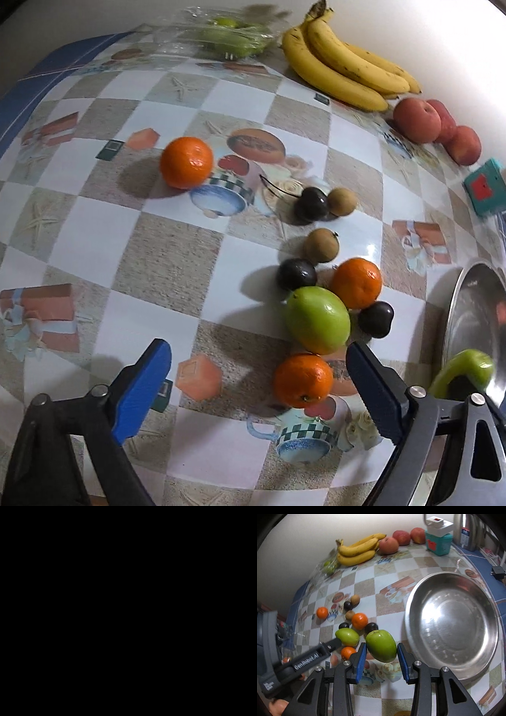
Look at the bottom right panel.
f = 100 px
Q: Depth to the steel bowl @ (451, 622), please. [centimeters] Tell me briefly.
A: The steel bowl @ (451, 622) has a depth from the camera of 16.1 cm.
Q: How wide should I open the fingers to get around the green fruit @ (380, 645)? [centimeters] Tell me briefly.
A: For the green fruit @ (380, 645), the width is 3.5 cm.
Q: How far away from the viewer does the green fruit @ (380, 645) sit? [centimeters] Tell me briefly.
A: The green fruit @ (380, 645) has a depth from the camera of 10.6 cm.
